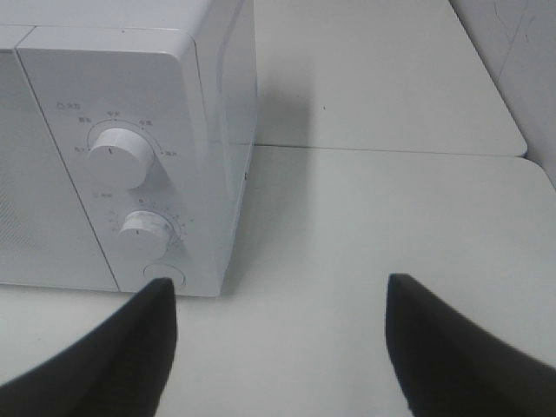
Query: Farther one, the spot at (274, 260) or the spot at (148, 234)?
Result: the spot at (274, 260)
Query: Does the camera see the spot at (278, 399) from a shorter distance than the spot at (504, 200)? Answer yes or no.
Result: yes
Query: dist the spot at (504, 200) to the round button at (164, 270)? I need it in cm.
Result: Close to 39.0 cm.
Query: How far does the spot at (256, 134) lie from the point of view of this shot? I need it in cm.
Result: Roughly 60.1 cm.
Query: What's the distance to the round button at (164, 270) from the camera position? I need it in cm.
Result: The round button at (164, 270) sits about 37.1 cm away.
Query: Let me know the depth of the spot at (499, 248). I need it in cm.
Result: Approximately 45.8 cm.
Query: From this vantage point, how far off is the spot at (420, 301)? I need it in cm.
Result: Looks like 10.0 cm.
Query: Give the 3D distance separating the spot at (499, 248) and the spot at (420, 301). I need it in cm.
Result: roughly 41.1 cm
